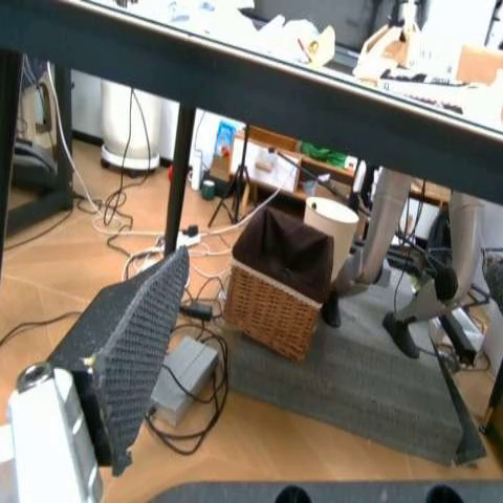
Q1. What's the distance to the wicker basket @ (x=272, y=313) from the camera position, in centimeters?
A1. ~110.0cm

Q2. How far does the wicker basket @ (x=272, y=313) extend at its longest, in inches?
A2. ~11.4in

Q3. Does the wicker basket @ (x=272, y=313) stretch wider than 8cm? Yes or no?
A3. Yes

